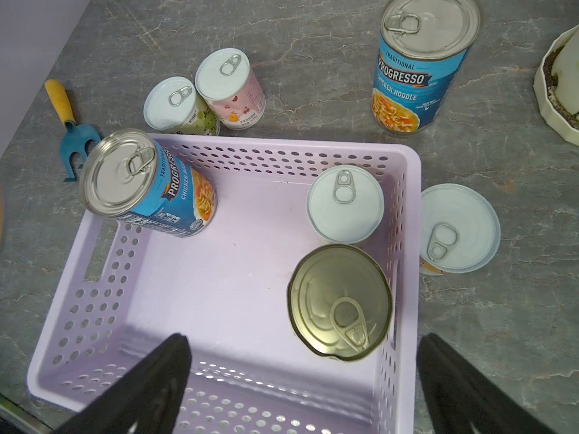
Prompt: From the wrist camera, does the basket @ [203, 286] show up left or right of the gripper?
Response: Left.

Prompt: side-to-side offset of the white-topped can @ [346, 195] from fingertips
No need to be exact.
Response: 4 cm to the right.

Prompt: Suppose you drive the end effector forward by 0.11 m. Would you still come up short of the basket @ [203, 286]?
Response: Yes.

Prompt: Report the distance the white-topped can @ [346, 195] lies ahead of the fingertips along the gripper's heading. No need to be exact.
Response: Approx. 16 cm.

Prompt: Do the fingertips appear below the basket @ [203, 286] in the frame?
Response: Yes.

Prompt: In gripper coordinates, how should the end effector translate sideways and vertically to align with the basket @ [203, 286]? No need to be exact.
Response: 12 cm to the left; 13 cm down.

